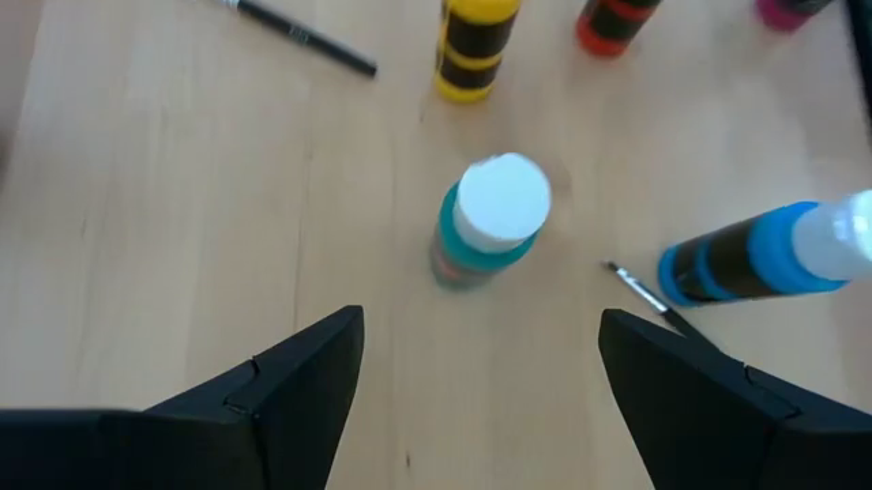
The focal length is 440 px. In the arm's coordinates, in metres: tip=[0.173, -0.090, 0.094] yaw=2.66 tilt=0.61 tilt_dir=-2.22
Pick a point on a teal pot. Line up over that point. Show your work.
Teal pot: pixel (493, 225)
Going straight down, the gripper lands at: (436, 343)
Offset right in the picture ~ 0.006 m
Offset up in the picture ~ 0.029 m
Picture right, in the arm's axes = (cos(yaw), sin(yaw)) = (cos(2.66), sin(2.66)) = (-0.886, 0.463)
Picture up, in the arm's axes = (-sin(yaw), cos(yaw)) = (-0.463, -0.886)
Move = offset right * picture right + offset up * picture up = 0.006 * (-0.886, 0.463) + 0.029 * (-0.463, -0.886) = (-0.019, -0.023) m
Target = tip + move = (0.173, -0.090) + (-0.019, -0.023) = (0.154, -0.113) m
Distance to move = sqrt((-0.019)**2 + (-0.023)**2) = 0.030 m
Lined up before moving (within 0.02 m)? 0.030 >= 0.02, so no
